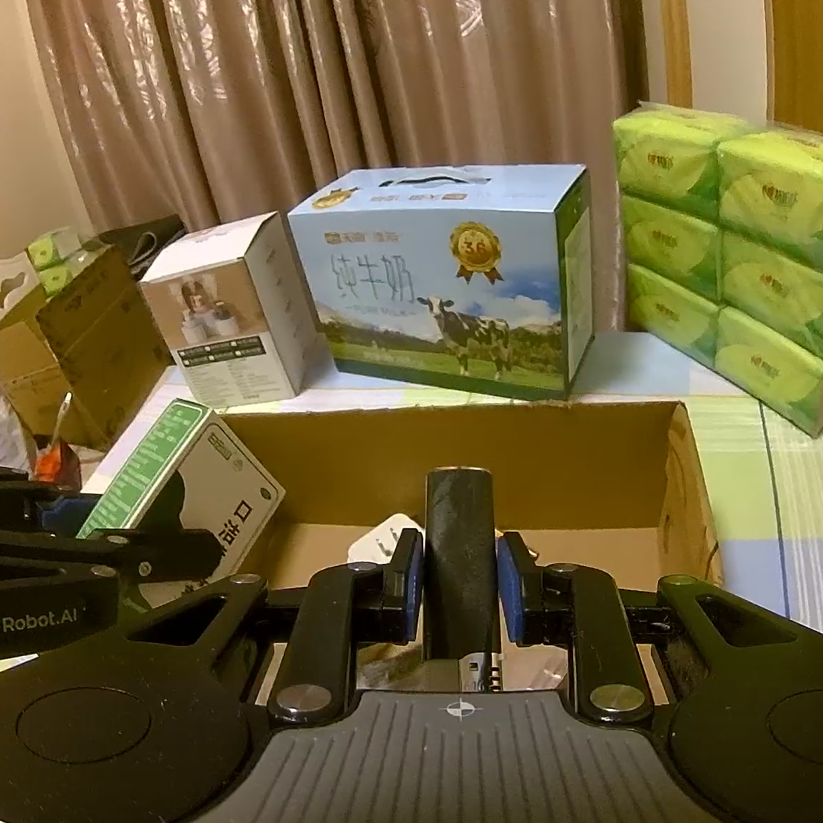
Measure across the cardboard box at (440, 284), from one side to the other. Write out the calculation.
True size ~ 22.3 cm
Edge pixels: (438, 167), (443, 385)
Apparent size = sqrt((443 - 438)**2 + (385 - 167)**2) = 218 px
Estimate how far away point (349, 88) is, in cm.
115.5
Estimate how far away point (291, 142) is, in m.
1.269
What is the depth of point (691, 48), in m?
0.605
